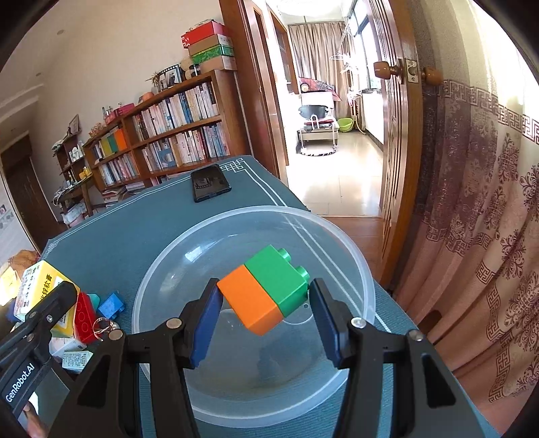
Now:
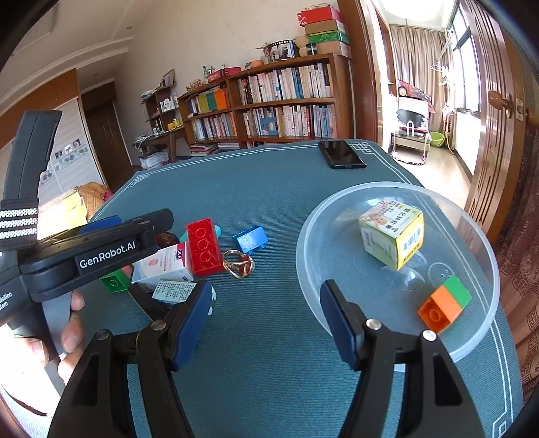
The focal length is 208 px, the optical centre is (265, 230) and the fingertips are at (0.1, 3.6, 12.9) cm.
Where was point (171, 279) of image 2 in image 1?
[70, 349]
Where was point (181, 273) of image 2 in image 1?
[75, 343]
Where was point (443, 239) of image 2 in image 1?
[311, 255]
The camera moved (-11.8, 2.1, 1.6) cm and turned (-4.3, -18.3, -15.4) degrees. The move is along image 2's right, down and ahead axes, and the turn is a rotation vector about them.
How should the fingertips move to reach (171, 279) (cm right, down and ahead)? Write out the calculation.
Same point in image 1: (70, 349)
Lens distortion: too large to triangulate
Depth by eye ≈ 20.9 cm
Right of the camera ≈ -10.4 cm
Down from the camera ≈ 5.4 cm
From the fingertips = (right, down, depth) - fingertips = (-10.4, 5.4, 20.9) - (0.1, 3.6, 12.9) = (-10.5, 1.8, 8.0) cm
Between the fingers? no
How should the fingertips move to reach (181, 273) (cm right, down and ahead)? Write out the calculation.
Same point in image 1: (75, 343)
Lens distortion: too large to triangulate
Depth by eye ≈ 21.0 cm
Right of the camera ≈ -9.1 cm
Down from the camera ≈ 4.7 cm
From the fingertips = (right, down, depth) - fingertips = (-9.1, 4.7, 21.0) - (0.1, 3.6, 12.9) = (-9.2, 1.1, 8.1) cm
Between the fingers? no
